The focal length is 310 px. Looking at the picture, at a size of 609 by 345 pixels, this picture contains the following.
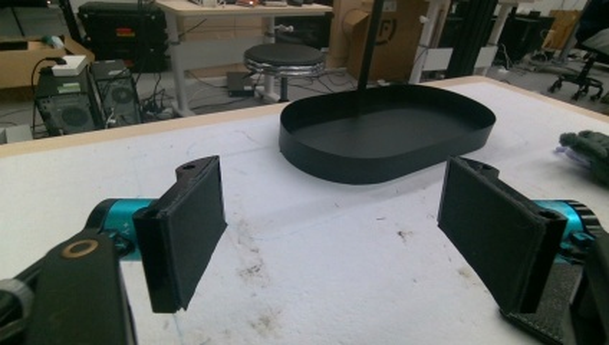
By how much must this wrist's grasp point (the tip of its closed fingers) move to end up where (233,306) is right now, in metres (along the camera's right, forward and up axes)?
(-0.052, 0.073, -0.073)

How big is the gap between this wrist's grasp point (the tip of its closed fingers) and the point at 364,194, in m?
0.181

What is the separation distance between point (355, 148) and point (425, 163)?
7.8cm

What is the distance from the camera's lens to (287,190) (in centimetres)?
28.5

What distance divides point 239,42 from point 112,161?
1.655 meters

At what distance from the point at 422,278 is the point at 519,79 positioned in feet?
11.962

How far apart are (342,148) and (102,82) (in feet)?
4.572

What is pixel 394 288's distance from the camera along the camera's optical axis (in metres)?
0.206

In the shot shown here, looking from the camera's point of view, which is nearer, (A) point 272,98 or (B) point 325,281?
(B) point 325,281

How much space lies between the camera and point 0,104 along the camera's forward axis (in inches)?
70.03

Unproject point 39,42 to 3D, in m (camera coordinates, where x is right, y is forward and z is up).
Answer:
(-1.632, 1.906, 0.801)

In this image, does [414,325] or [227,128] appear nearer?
[414,325]

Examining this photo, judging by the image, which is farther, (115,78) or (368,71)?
(115,78)

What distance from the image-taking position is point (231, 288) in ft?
0.649

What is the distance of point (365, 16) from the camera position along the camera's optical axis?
2.571 m

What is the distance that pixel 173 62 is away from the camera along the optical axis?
5.317 feet

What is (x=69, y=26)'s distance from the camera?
220.6 centimetres

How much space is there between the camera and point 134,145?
331 mm

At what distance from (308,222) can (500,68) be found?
3944 millimetres

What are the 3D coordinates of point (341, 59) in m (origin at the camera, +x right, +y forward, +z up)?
(0.346, 2.962, 1.074)

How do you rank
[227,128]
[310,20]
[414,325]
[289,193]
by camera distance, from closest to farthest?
1. [414,325]
2. [289,193]
3. [227,128]
4. [310,20]

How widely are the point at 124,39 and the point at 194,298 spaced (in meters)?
2.632

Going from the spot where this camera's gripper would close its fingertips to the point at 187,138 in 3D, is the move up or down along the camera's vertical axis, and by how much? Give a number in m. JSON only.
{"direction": "up", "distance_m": 0.046}

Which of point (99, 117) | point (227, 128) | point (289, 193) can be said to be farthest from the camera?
point (99, 117)

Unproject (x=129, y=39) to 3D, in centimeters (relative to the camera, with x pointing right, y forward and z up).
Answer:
(-127.8, 226.3, 97.3)

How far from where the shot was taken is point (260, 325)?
17.8cm

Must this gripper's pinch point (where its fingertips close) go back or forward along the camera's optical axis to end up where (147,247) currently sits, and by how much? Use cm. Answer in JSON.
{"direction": "back", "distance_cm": 4.4}
